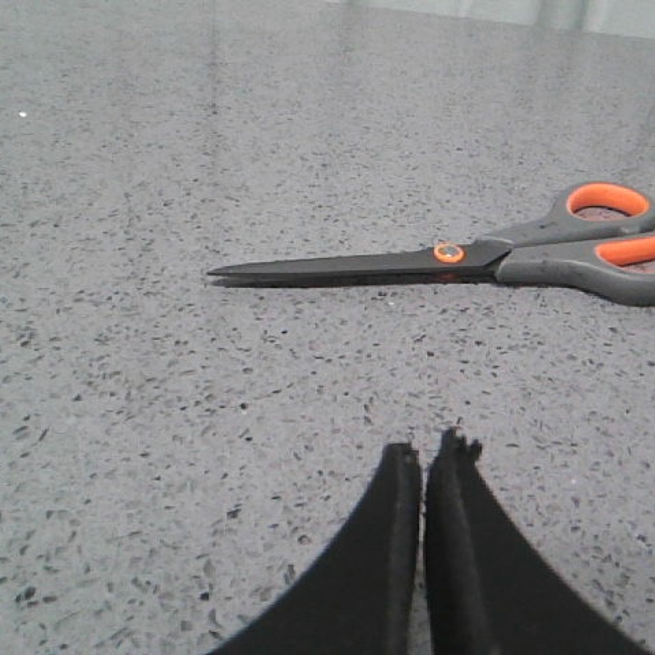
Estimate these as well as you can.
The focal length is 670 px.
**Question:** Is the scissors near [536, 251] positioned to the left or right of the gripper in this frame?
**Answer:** Right

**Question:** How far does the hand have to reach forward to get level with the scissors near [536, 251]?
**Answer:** ~13.9 centimeters

